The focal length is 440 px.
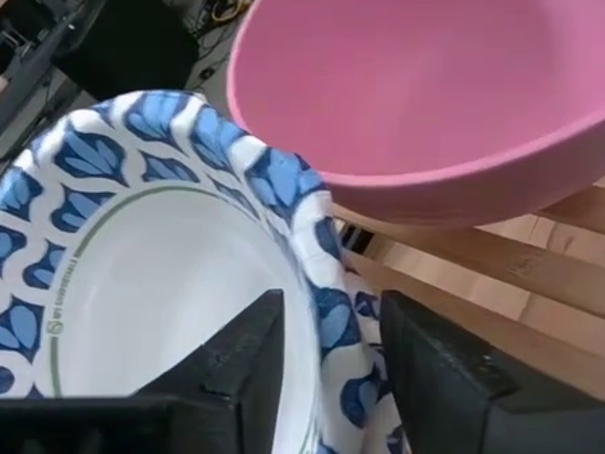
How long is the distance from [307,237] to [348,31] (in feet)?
0.404

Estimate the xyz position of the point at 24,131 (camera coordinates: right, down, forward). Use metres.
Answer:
(-1.575, -0.542, 2.429)

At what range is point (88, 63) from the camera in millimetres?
1937

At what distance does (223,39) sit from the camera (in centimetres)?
239.3

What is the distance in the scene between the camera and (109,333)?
0.582 feet

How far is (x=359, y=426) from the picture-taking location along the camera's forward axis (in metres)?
0.091

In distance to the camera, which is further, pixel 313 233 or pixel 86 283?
pixel 86 283

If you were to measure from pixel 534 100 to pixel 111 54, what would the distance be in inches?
85.52

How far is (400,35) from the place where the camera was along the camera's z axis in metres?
0.191

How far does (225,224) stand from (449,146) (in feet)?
0.305

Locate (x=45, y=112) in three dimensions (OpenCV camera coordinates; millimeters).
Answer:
(-1451, -645, 2418)

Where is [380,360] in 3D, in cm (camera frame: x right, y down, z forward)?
(1.8, 3.1, 10.0)

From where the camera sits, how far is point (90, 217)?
17.1 cm

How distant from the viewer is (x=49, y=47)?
2069 mm

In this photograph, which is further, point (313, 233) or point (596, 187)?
point (596, 187)

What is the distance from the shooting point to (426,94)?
0.617 feet

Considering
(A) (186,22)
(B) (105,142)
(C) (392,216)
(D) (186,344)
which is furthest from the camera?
(A) (186,22)

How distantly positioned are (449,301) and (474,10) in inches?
4.80

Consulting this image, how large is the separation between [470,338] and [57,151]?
0.474ft

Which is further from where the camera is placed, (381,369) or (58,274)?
(58,274)

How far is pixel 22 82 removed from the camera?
7.070 feet

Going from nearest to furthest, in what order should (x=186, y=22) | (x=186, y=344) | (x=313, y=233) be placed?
(x=313, y=233), (x=186, y=344), (x=186, y=22)

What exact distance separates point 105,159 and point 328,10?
0.107 m
